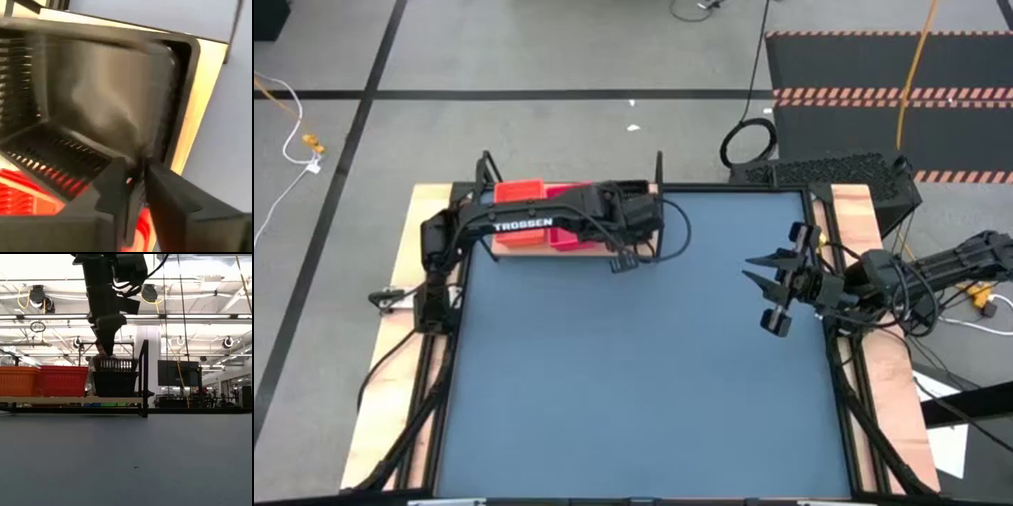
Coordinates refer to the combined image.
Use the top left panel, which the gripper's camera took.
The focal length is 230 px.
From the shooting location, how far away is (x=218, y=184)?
237 mm

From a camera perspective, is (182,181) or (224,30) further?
(224,30)

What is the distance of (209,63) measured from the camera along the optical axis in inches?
7.50

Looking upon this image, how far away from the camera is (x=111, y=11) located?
0.866ft

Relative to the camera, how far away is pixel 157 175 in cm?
8.4

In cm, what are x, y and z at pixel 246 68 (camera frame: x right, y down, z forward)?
(11.5, -5.5, 21.9)

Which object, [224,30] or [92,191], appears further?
[224,30]

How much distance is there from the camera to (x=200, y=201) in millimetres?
63

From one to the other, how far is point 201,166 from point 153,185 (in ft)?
0.557

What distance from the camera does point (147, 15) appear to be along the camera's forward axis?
24.9 cm

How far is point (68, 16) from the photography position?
0.235 m

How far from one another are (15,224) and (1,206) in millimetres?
220

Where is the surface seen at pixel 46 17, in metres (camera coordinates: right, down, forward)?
(-0.087, -0.119, 0.245)

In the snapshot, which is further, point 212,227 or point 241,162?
point 241,162

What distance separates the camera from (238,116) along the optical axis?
0.225 m

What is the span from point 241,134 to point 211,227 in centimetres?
20.4

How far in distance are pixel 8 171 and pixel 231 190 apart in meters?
0.217
